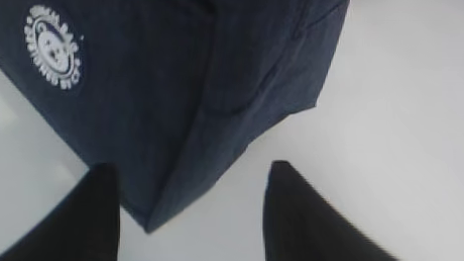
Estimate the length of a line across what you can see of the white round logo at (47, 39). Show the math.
Physical size ≈ 3.0 cm
Edges: (29, 12), (77, 83)
Size in pixels = √((77 − 29)² + (83 − 12)²) = 86 px
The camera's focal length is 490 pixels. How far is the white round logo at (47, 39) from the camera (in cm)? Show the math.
Depth = focal length × physical size ÷ size in pixels = 490 × 3.0 ÷ 86 = 17.1 cm
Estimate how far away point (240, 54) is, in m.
0.125
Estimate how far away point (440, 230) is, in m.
0.239
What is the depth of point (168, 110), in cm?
14.9
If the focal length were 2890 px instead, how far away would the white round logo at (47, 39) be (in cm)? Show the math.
Depth = focal length × physical size ÷ size in pixels = 2890 × 3.0 ÷ 86 = 100.8 cm
